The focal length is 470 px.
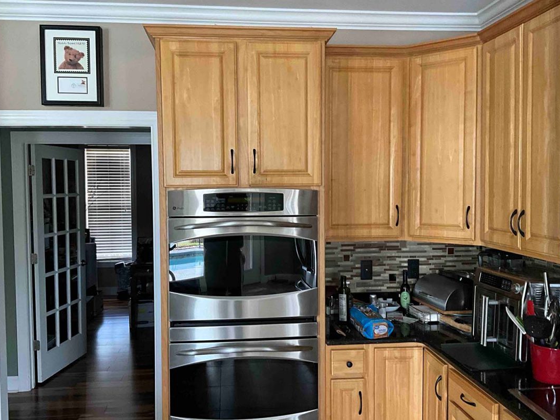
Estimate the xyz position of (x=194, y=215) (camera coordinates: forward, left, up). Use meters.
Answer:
(2.23, 0.40, -0.03)

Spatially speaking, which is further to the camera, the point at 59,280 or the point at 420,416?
the point at 59,280

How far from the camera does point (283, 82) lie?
2.28 meters

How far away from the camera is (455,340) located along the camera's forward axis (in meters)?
2.40

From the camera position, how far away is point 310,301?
2.33m

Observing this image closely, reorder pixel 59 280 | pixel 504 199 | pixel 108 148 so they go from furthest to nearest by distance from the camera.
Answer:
pixel 108 148 > pixel 59 280 > pixel 504 199

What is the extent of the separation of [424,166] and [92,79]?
74.2 inches

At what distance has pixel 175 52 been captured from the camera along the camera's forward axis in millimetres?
2219

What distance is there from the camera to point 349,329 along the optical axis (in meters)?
2.53

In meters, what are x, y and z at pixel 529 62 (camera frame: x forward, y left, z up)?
(1.96, -1.03, 0.61)

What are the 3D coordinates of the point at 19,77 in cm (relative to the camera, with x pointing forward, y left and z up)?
(258, 143, 73)

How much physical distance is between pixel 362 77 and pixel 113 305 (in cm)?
557

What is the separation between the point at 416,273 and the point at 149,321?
318cm

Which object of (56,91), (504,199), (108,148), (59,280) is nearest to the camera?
(504,199)

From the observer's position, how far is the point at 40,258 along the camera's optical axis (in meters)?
3.89

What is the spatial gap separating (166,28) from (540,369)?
2157 mm

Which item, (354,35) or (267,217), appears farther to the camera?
(354,35)

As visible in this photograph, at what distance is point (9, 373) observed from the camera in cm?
385

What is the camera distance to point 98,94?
2627 millimetres

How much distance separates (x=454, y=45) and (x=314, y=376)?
1813mm

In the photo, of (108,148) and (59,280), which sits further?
(108,148)

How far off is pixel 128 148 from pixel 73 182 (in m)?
2.65

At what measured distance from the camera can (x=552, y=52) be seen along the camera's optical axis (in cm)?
182
